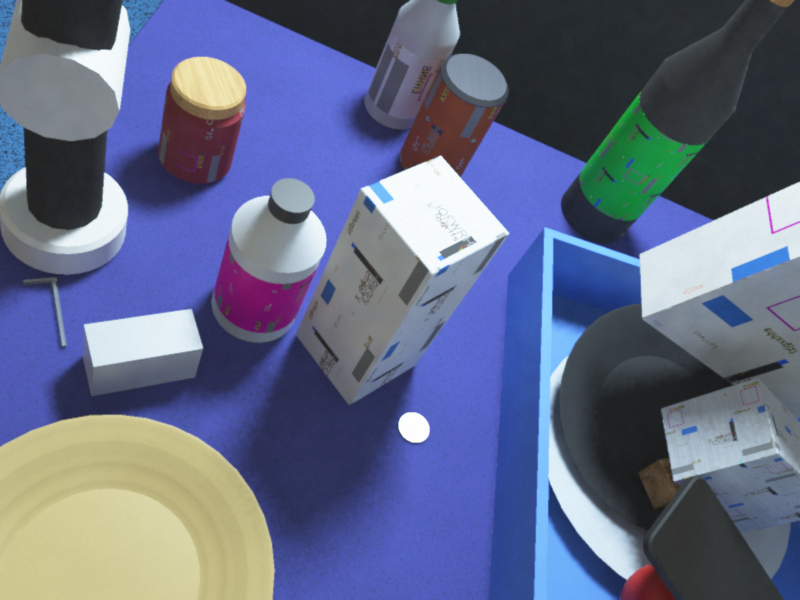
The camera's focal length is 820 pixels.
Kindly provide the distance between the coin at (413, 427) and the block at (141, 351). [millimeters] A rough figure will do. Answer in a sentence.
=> The coin at (413, 427) and the block at (141, 351) are 219 millimetres apart.
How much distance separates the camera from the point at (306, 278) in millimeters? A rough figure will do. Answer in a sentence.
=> Relative to the camera, the point at (306, 278) sits at a depth of 600 millimetres.
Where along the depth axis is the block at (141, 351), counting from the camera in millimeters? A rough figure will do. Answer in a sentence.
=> Looking through the camera, the block at (141, 351) is about 568 millimetres away.
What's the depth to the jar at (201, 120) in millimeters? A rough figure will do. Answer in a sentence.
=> The distance between the lens and the jar at (201, 120) is 656 millimetres.
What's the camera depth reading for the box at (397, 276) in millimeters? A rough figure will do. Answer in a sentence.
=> The camera is separated from the box at (397, 276) by 533 millimetres.
